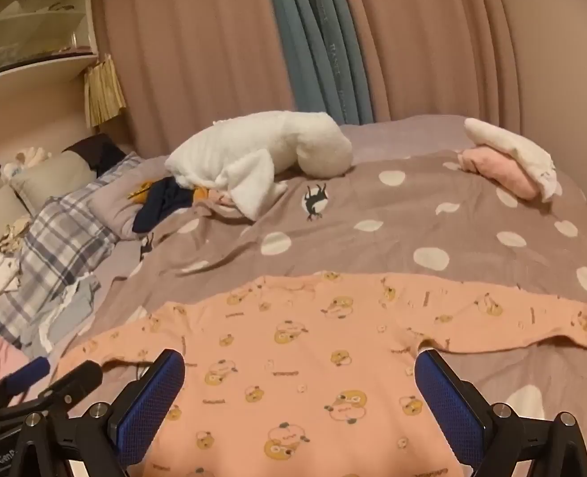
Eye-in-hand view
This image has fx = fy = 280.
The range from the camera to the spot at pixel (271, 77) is 125.0 centimetres.
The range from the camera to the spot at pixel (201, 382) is 31.9 centimetres.
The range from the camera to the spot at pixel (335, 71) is 116.4 centimetres.
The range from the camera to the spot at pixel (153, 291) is 55.1 centimetres.
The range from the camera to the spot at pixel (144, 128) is 142.5 centimetres.
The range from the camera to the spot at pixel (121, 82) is 124.6 centimetres.
